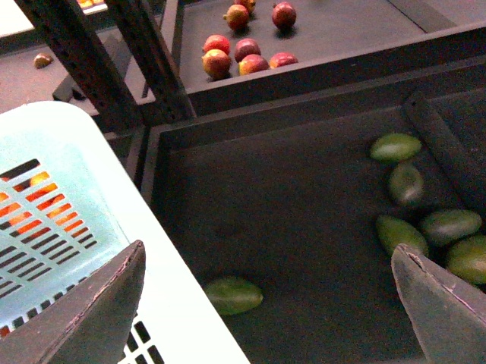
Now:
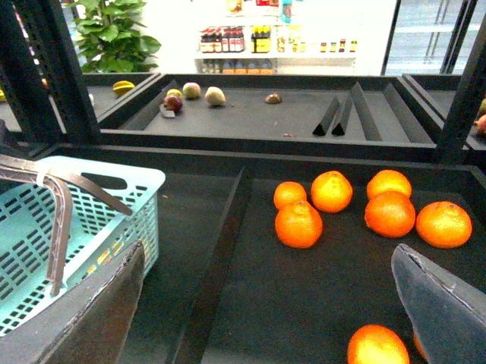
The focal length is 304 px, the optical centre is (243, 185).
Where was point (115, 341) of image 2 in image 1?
on the gripper
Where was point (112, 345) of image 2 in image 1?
on the gripper
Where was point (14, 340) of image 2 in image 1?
on the gripper
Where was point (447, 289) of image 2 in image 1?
on the gripper
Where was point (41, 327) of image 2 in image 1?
on the gripper
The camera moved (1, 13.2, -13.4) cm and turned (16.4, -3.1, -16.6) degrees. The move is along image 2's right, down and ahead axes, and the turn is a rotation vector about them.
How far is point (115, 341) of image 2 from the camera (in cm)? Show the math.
In image 1: it moves with the camera, so can't triangulate
Estimated depth ≈ 8.2 cm
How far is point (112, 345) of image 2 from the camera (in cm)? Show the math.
In image 1: it moves with the camera, so can't triangulate
Estimated depth ≈ 8.0 cm
